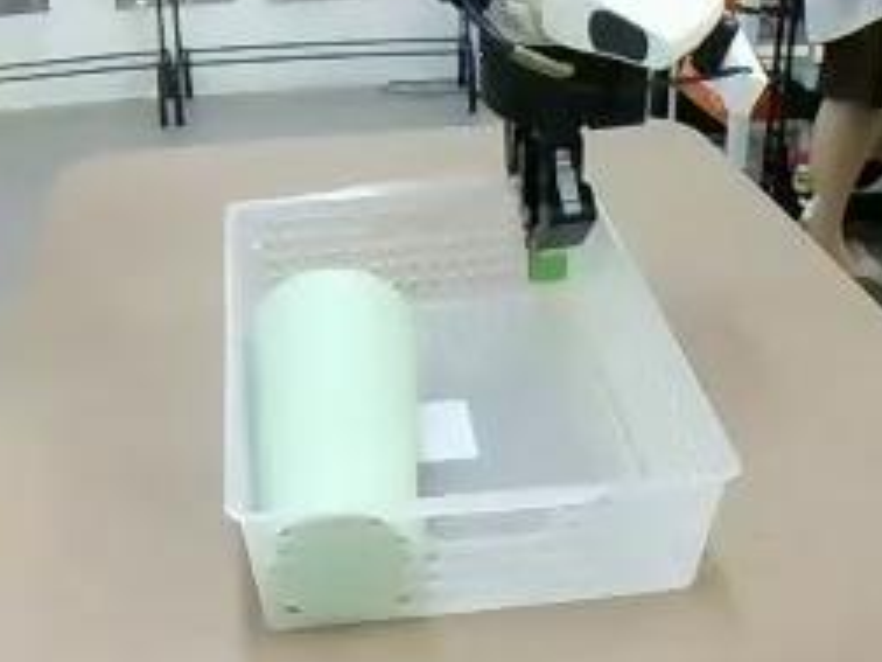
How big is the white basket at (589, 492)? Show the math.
Physical size: about 20.8 cm
Edge pixels: (228, 417), (692, 376)
Size in the image = sqrt((692 - 228)^2 + (417 - 376)^2) = 466 px
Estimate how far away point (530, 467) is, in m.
0.655
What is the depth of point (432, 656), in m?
0.531
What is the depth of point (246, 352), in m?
0.591
